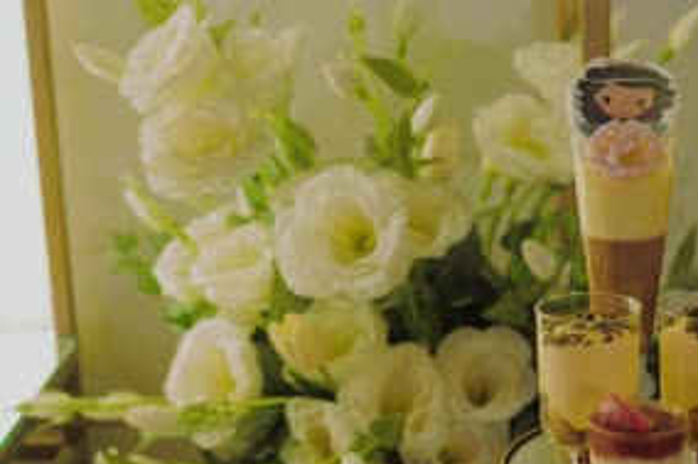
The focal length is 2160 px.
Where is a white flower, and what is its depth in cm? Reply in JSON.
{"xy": [345, 234], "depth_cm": 112.7}
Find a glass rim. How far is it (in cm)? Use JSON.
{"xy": [588, 300], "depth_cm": 106.5}
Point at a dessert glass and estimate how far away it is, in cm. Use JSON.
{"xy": [583, 374], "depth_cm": 102.5}
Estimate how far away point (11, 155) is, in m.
1.263
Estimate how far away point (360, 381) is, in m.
1.117
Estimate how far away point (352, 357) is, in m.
1.123
